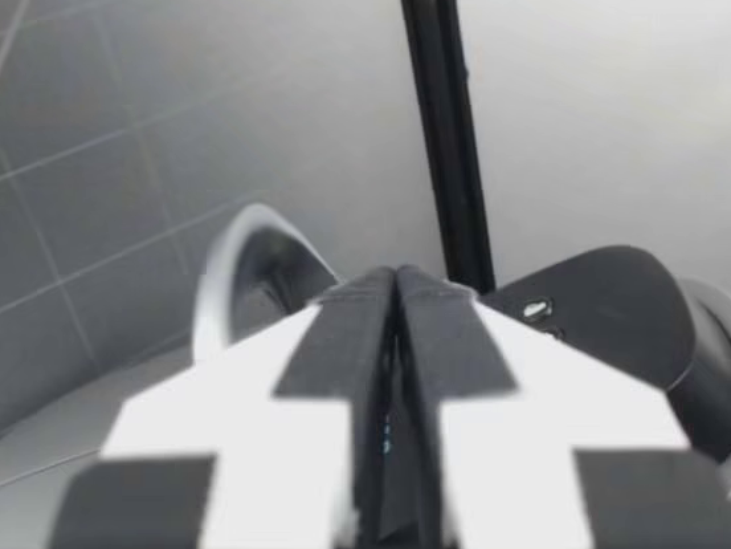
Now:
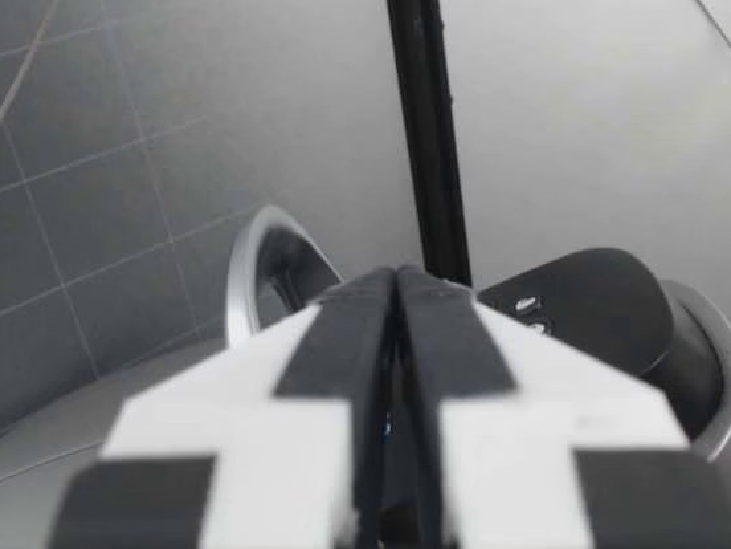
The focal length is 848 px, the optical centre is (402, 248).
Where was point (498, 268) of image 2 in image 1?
[525, 249]
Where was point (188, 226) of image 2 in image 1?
[190, 215]
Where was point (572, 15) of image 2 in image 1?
out of view
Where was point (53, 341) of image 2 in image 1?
[51, 339]
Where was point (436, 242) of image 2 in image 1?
[457, 223]
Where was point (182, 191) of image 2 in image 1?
[181, 179]
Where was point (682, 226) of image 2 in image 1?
[724, 199]
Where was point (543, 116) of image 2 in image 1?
[570, 87]
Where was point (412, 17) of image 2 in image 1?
out of view
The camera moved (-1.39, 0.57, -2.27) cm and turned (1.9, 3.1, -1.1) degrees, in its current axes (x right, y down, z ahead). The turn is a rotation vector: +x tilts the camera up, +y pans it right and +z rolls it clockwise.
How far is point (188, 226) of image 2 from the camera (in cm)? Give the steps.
Match in image 1: (190, 215)
Lens distortion: small
With the camera's turn undone = (190, 215) rotated by (-1.9, -3.1, 1.1) degrees = (141, 238)
Disparity in x = 141 - 188 = -47 px
Pixels from centre = 141 - 402 = -261 px
Depth = (focal length * move right - pixels from centre * move ahead) / disparity = (848 * (-1.39) - (-261) * (-2.27)) / (-47) = (-1178.72 - 592.47) / (-47) = -1771.19 / (-47) = 37.7 cm
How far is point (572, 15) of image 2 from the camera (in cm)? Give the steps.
Match in image 1: out of view, so can't triangulate
Depth ≈ 49.8 cm
